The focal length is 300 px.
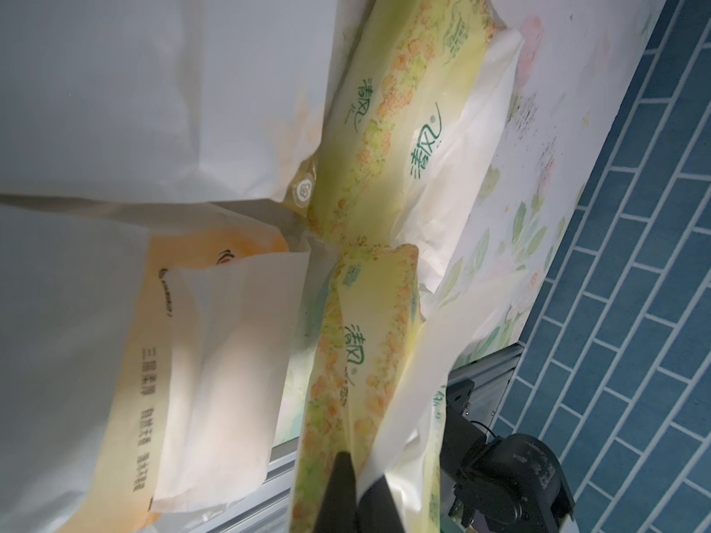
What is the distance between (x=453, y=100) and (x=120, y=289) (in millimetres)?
146

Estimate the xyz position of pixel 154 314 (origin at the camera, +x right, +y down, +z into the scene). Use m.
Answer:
(-0.061, 0.014, 0.090)

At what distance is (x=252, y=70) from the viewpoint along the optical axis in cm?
8.2

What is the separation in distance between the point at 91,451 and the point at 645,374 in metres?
0.655

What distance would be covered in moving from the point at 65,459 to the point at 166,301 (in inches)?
1.74

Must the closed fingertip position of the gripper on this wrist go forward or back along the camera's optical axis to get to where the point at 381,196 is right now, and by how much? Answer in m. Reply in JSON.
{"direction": "forward", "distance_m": 0.048}

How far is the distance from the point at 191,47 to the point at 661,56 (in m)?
0.668

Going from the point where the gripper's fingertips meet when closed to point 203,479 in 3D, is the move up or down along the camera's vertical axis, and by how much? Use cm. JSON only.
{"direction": "down", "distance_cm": 3.1}

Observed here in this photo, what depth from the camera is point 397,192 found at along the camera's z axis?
0.461 ft

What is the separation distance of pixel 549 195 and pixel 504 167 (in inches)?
5.80

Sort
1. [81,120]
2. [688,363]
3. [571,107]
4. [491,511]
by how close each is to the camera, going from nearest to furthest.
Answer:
[81,120] < [491,511] < [571,107] < [688,363]

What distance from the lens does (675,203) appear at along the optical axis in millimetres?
447

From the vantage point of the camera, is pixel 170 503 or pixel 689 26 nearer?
pixel 170 503

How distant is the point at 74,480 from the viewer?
0.078 metres

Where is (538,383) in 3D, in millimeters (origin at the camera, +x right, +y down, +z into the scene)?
(354, 213, 563)

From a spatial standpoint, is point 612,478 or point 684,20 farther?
point 612,478

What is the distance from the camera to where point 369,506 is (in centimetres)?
6.5

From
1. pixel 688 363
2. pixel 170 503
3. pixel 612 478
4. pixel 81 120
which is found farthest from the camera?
pixel 612 478

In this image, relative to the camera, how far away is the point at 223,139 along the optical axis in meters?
0.082

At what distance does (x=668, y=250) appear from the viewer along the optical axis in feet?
1.471

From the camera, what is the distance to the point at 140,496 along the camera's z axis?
0.104 metres

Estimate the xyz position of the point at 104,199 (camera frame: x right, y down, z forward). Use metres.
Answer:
(-0.057, -0.014, 0.069)

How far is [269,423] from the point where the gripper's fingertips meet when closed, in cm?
6.9

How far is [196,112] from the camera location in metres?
0.075

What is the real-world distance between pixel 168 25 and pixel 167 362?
8.6cm

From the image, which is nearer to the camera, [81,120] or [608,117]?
[81,120]

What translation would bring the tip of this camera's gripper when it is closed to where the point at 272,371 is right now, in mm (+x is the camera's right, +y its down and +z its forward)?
(-37, -12, 40)
